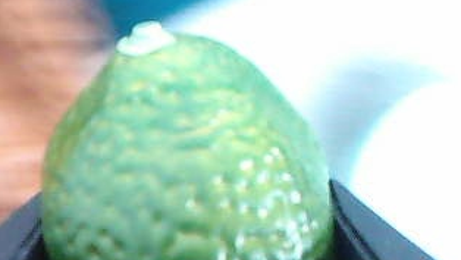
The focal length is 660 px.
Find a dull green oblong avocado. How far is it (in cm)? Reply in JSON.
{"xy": [187, 203], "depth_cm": 8.5}
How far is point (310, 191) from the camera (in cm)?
9.4
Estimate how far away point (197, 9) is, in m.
0.313
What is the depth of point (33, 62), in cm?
23.0
